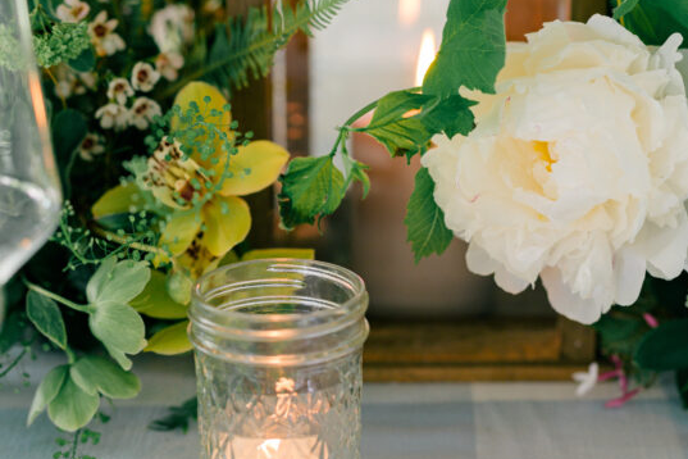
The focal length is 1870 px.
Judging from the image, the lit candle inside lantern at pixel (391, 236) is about 0.130 m long.
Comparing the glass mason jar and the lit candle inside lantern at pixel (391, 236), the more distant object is the lit candle inside lantern.
